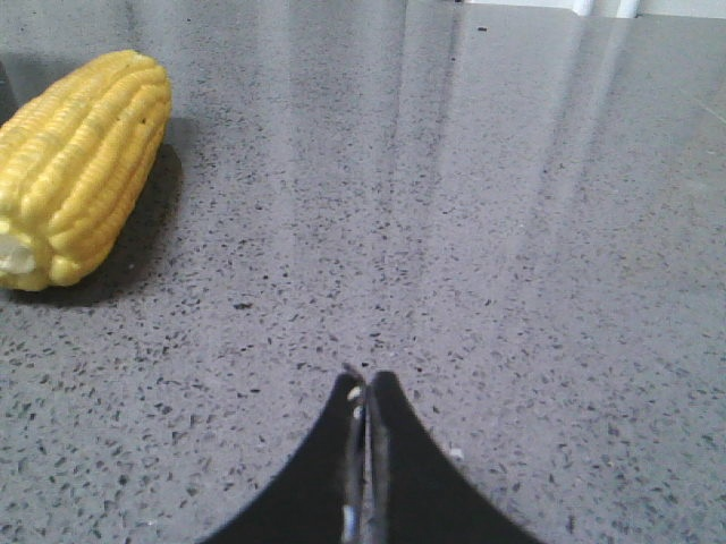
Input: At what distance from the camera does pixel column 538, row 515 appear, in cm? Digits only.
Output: 14.2
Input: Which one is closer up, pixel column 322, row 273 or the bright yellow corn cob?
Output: bright yellow corn cob
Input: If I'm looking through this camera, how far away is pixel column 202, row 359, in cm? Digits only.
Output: 17.6
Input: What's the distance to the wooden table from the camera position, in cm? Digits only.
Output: No wooden table in view.
